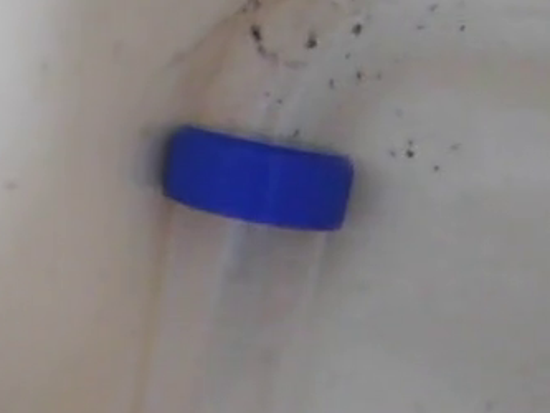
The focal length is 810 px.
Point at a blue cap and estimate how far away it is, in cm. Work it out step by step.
Location: (256, 179)
Edge pixels: (246, 222), (261, 141)
Size in pixels = √((261 − 246)² + (222 − 141)²) = 82 px
True size ≈ 1.3 cm
Distance = focal length × true size ÷ size in pixels = 810 × 1.3 ÷ 82 = 12.8 cm
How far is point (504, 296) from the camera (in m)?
0.14
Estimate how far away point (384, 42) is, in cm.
14.8
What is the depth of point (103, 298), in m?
0.14
